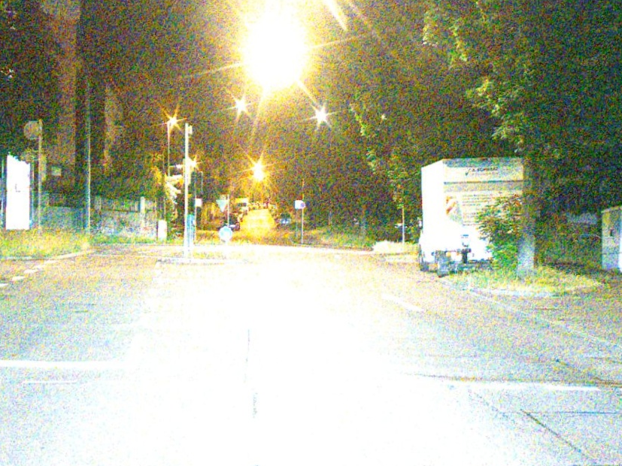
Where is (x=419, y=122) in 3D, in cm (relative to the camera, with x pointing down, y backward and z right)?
(-374, -4304, 385)

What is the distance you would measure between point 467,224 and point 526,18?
671 centimetres

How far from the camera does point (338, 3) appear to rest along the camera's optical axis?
4478 cm

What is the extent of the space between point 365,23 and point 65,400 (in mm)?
36077

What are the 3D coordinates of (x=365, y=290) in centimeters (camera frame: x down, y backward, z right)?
(122, -2699, 120)

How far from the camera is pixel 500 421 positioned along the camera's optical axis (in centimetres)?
944

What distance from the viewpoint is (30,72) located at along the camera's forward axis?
167 feet

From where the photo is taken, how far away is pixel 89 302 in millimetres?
21501

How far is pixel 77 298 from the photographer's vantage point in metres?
21.9

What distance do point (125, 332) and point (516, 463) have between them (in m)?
9.03

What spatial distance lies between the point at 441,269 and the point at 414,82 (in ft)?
35.6

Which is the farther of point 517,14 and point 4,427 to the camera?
point 517,14

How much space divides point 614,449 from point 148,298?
49.0 feet

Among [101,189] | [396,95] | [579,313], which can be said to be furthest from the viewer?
[101,189]

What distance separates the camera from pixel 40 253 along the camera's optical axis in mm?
37726

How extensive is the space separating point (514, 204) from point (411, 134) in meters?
11.6

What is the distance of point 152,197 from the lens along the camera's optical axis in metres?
75.6

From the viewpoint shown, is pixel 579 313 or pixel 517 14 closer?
pixel 579 313

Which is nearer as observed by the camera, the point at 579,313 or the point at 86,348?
the point at 86,348

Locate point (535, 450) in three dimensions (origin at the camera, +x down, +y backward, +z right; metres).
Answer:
(1.41, -8.29, 1.52)

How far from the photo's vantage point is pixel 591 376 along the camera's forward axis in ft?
41.3

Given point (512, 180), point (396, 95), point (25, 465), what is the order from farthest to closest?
point (396, 95) → point (512, 180) → point (25, 465)

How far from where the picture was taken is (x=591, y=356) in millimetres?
14506
